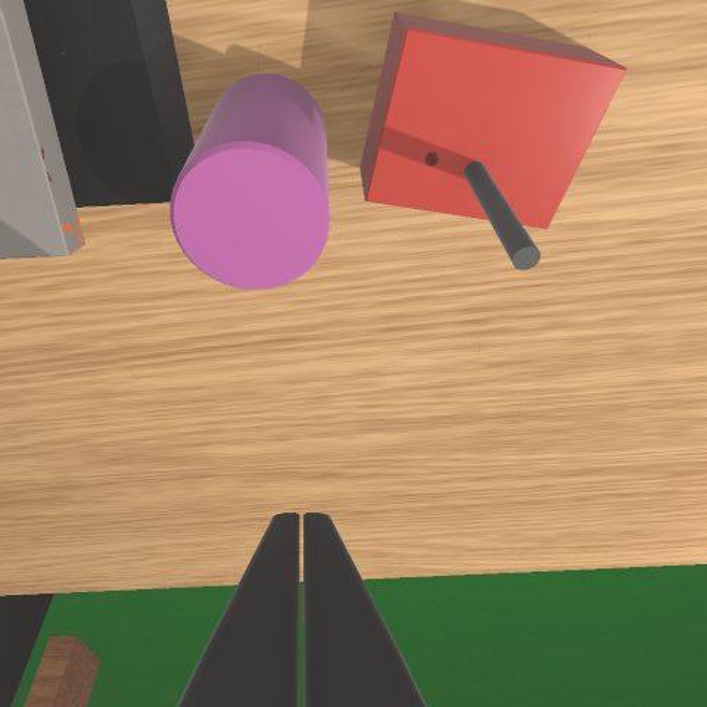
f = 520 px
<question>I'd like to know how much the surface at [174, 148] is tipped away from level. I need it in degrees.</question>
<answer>90</answer>
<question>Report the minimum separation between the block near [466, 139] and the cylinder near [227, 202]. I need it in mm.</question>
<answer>14</answer>
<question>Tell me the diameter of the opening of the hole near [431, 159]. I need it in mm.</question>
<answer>4</answer>
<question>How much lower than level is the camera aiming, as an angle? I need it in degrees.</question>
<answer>50</answer>
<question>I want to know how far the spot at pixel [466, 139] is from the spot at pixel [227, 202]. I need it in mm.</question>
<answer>79</answer>
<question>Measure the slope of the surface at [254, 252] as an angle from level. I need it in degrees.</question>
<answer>0</answer>
